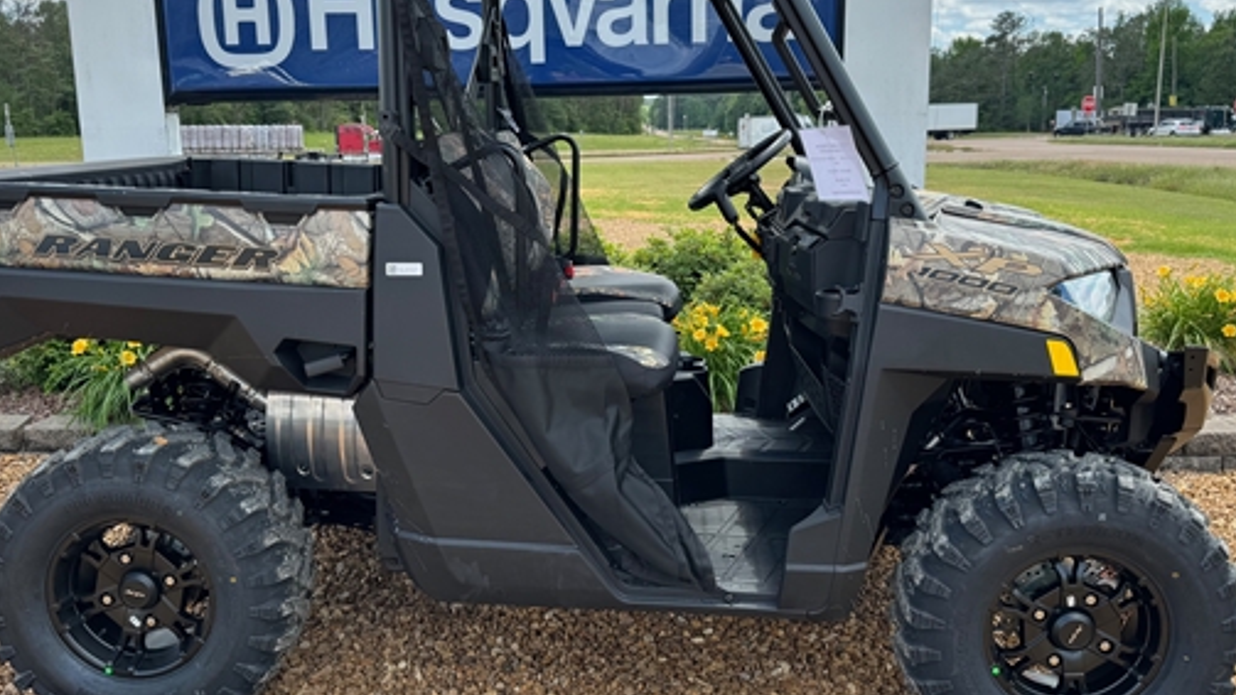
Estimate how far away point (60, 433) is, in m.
4.672
